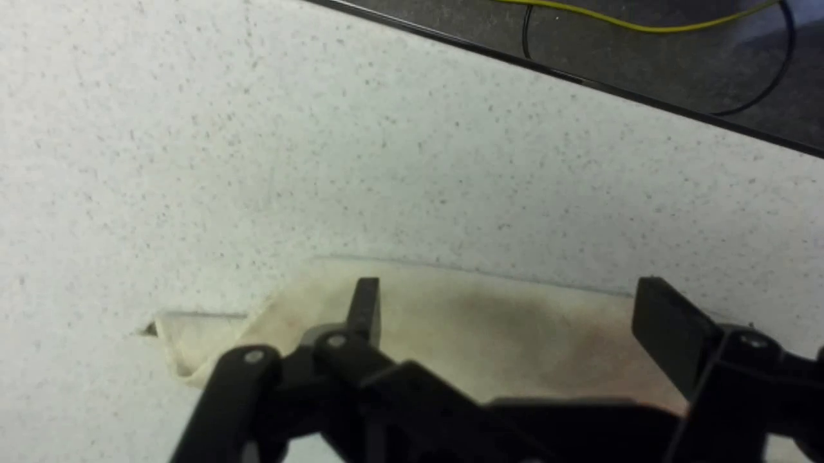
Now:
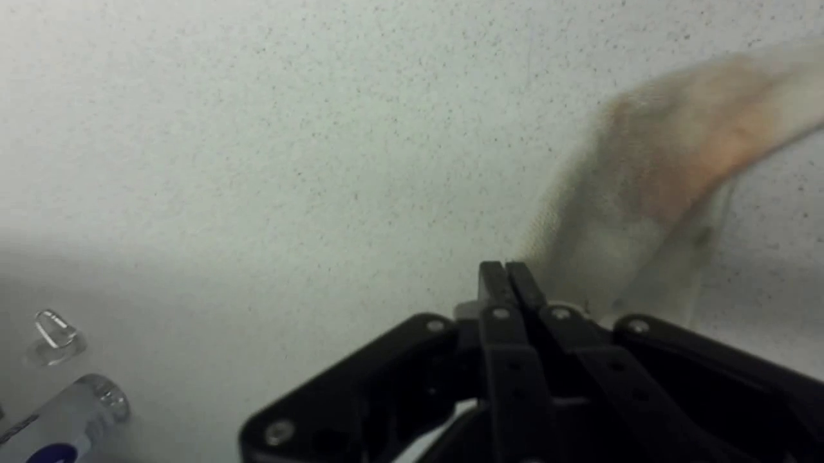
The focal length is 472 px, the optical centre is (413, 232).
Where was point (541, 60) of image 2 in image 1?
[279, 182]
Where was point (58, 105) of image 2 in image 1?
out of view
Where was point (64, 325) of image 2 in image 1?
out of view
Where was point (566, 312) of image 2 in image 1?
on the gripper
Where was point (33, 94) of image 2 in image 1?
out of view
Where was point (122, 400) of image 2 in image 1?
out of view
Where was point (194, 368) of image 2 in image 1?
out of view
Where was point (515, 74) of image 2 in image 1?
[247, 190]
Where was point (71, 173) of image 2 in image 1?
out of view
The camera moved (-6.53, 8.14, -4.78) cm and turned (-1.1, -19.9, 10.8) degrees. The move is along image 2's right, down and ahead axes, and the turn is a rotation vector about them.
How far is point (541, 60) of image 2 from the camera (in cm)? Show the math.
Match in image 1: (279, 182)
Lens distortion: small
Corrected for the turn = (279, 182) rotated by (1.1, 19.9, -10.8) degrees = (438, 185)
Parallax in y = 185 - 60 = 125 px
Pixels from centre = 185 - 232 = -47 px
Depth = (focal length × move down - pixels from centre × move ahead) / parallax = (472 × 8.14 - (-47) × (-4.78)) / 125 = (3842.08 - 224.66) / 125 = 3617.42 / 125 = 28.9 cm
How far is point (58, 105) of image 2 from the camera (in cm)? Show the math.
Match in image 1: out of view, so can't triangulate
Depth by eye ≈ 42.0 cm
